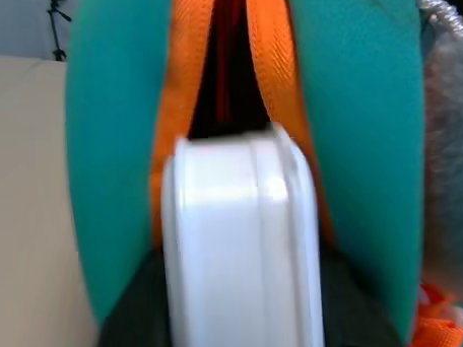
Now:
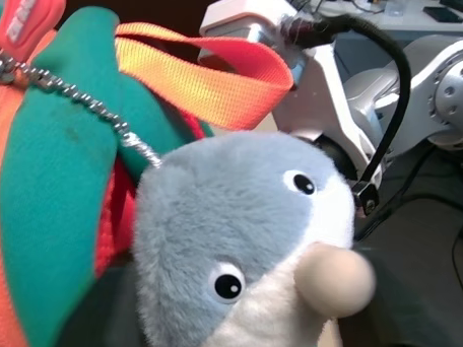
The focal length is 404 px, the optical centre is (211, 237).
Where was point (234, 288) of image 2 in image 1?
out of view
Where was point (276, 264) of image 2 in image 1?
out of view
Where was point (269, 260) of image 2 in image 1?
out of view
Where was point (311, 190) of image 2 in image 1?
out of view
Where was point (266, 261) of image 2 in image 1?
out of view
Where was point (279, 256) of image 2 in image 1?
out of view
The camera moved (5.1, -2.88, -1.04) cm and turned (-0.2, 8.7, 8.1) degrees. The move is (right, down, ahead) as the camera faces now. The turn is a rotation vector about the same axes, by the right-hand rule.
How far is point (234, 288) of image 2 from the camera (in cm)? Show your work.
Same point in image 1: out of view, so can't triangulate
Depth by eye ≈ 8.2 cm
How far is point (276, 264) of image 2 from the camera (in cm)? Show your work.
Same point in image 1: out of view, so can't triangulate
Depth by eye ≈ 8.3 cm
